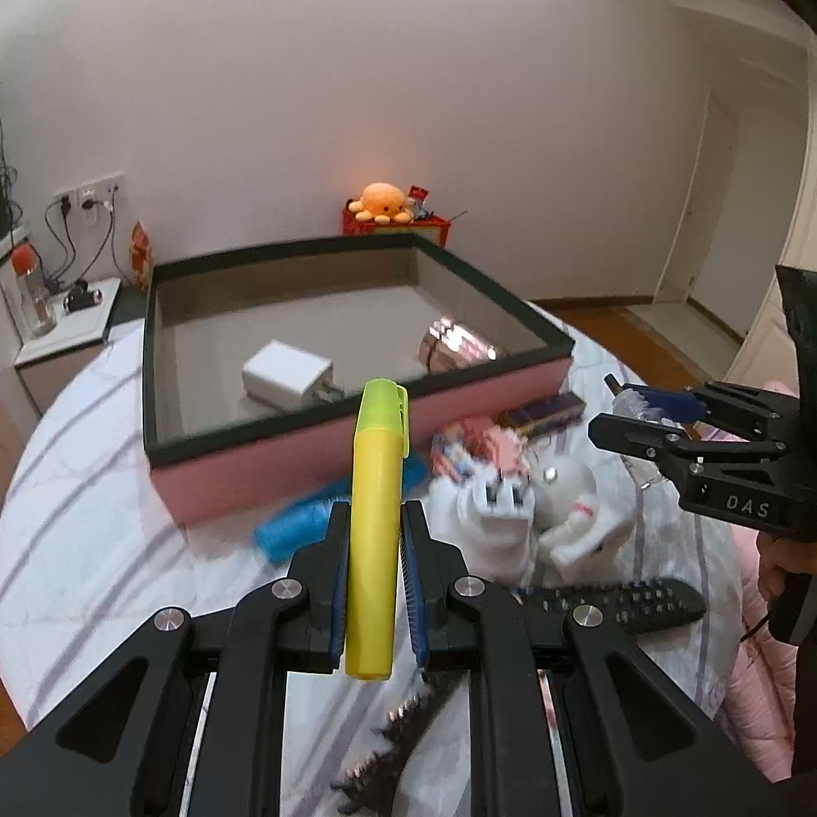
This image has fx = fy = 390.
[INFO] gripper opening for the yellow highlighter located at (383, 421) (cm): 1.3
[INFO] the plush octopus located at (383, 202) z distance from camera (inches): 42.6
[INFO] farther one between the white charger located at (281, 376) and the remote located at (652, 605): white charger
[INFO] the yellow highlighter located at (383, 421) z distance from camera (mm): 120
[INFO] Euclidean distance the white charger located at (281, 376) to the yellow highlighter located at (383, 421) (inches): 5.4
